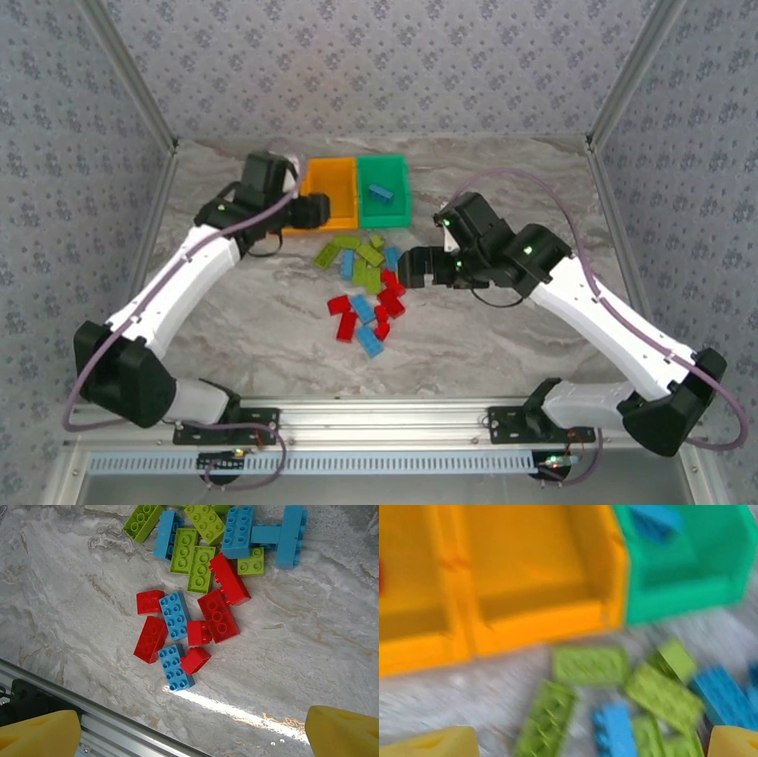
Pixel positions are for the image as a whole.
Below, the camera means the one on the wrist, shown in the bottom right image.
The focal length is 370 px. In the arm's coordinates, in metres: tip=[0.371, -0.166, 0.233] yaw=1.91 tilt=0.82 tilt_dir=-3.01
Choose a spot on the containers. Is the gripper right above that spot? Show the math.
Containers: at (536, 629)
Going straight down, the gripper lands at: (535, 743)
Error right in the image ≈ -0.005 m
Error up in the image ≈ 0.082 m
Image right, in the arm's axes = (cos(yaw), sin(yaw)) = (cos(1.91), sin(1.91)) = (-0.333, 0.943)
Image up, in the arm's axes = (-sin(yaw), cos(yaw)) = (-0.943, -0.333)
Move = error right * image right + error up * image up = -0.005 * (-0.333, 0.943) + 0.082 * (-0.943, -0.333) = (-0.076, -0.032) m
New position = tip + move = (0.371, -0.166) + (-0.076, -0.032) = (0.295, -0.198) m
Distance to move = sqrt((-0.076)^2 + (-0.032)^2) = 0.082 m
Lined up (within 0.02 m)? 0.082 >= 0.02, so no
